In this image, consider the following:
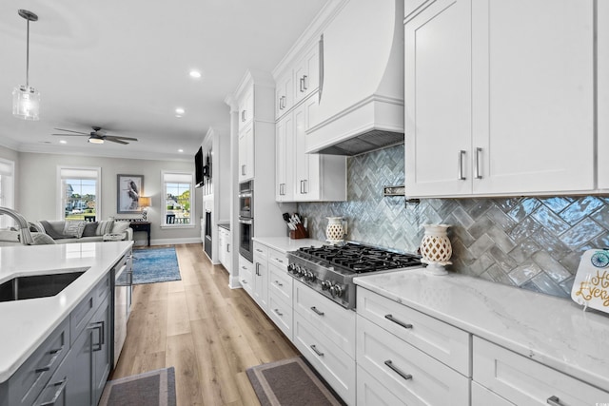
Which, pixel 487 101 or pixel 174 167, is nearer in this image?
pixel 487 101

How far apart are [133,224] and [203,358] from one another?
7129mm

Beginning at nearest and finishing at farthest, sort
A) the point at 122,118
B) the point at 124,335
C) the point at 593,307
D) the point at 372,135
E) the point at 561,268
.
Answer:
the point at 593,307 < the point at 561,268 < the point at 372,135 < the point at 124,335 < the point at 122,118

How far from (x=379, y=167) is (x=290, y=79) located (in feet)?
5.01

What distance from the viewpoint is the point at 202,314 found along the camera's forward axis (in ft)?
10.9

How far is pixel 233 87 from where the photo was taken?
403 centimetres

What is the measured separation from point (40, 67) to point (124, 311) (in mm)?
2985

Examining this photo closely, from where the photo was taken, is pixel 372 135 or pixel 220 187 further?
pixel 220 187

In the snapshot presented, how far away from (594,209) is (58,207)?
33.8 feet

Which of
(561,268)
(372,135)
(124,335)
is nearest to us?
(561,268)

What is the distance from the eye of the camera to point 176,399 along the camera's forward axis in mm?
1886

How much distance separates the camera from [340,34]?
216 cm

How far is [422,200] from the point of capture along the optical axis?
197 cm

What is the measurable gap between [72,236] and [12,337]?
7.32m

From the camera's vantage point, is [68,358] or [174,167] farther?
[174,167]

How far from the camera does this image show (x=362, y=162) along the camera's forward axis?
257 centimetres

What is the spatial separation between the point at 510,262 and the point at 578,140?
712 mm

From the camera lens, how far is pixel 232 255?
14.1ft

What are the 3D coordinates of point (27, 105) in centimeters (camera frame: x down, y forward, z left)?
(-84, 257, 239)

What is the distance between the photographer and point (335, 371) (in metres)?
1.81

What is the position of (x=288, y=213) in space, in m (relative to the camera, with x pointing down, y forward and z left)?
(0.13, 3.66, 0.19)

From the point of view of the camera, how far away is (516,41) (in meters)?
1.12

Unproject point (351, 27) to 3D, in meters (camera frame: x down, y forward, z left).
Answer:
(-1.20, 2.03, -0.32)
